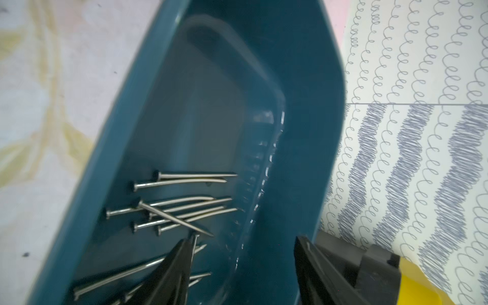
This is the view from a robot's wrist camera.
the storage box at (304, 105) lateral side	Right
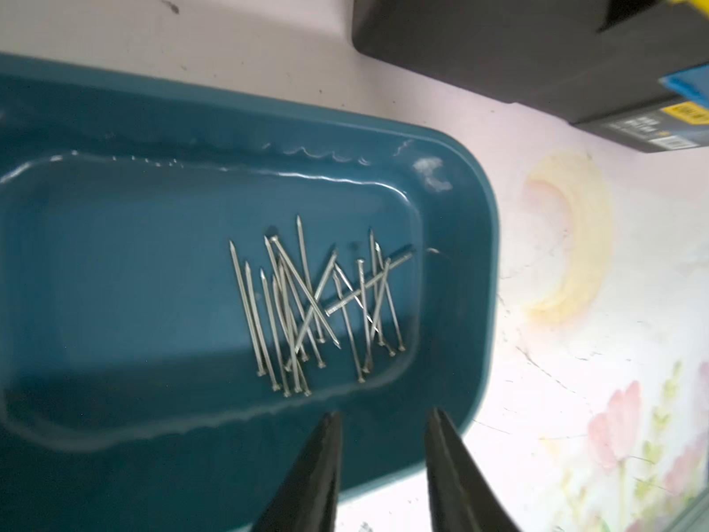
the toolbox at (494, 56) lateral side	Right
